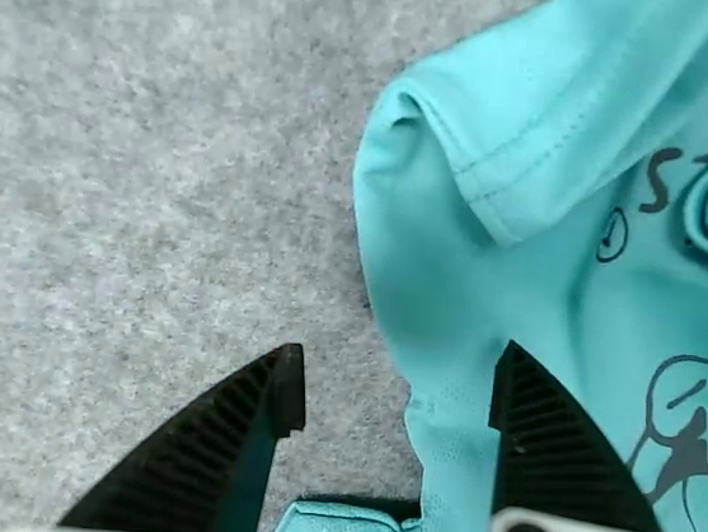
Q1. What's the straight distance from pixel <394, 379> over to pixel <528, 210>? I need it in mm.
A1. 63mm

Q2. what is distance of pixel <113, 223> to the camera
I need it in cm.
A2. 13.2cm

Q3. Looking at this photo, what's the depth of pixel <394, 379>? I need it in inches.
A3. 6.2in

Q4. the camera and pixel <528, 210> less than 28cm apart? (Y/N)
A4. Y

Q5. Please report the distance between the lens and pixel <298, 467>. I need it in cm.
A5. 17.3cm

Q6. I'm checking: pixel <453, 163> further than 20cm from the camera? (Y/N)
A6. N

